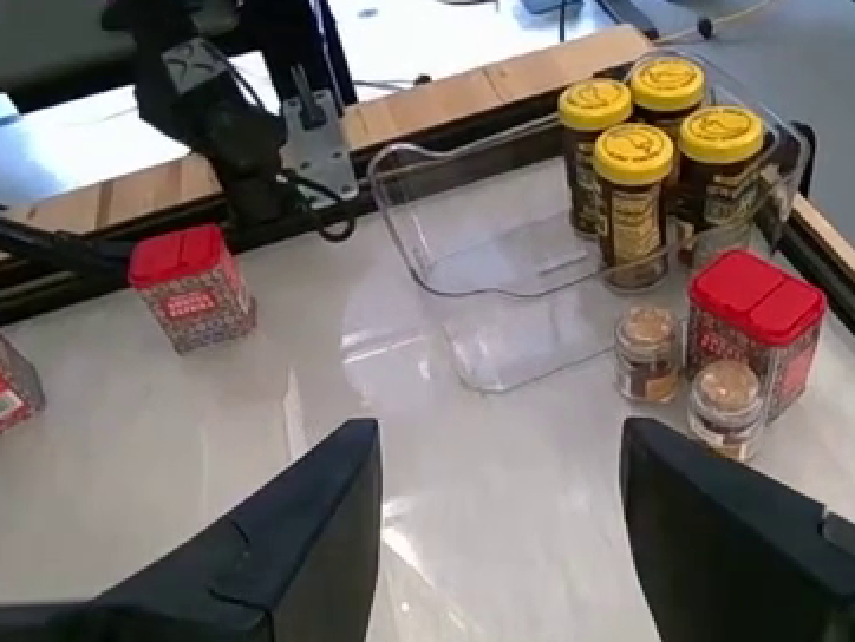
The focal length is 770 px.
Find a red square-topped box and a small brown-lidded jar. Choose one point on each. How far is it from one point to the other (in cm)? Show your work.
Red square-topped box: pixel (183, 270), depth ≈ 54.2 cm
Small brown-lidded jar: pixel (645, 326), depth ≈ 45.5 cm
Difference across the image ≈ 30.6 cm
Depth difference = 54.2 − 45.5 = 8.7 cm
Distance = √(difference across the image² + depth difference²) = √(30.6² + 8.7²) = 31.8 cm
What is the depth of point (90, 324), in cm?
64.3
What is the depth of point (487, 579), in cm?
42.8
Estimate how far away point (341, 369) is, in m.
0.56
